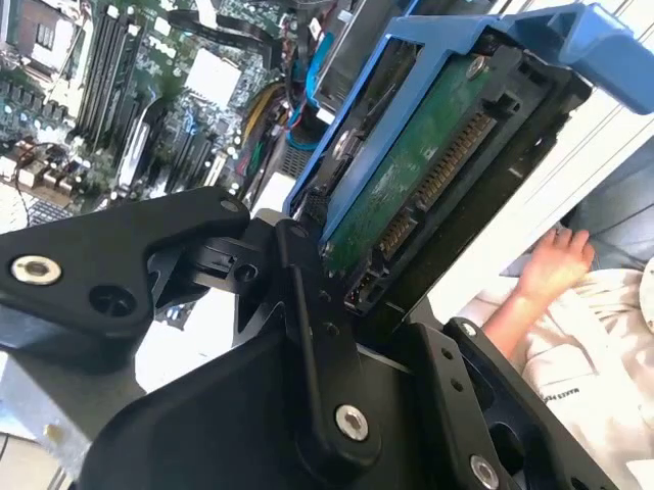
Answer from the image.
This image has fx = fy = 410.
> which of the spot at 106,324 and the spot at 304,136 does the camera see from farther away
The spot at 304,136.
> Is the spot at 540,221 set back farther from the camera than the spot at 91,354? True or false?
True.
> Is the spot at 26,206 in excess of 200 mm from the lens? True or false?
True.
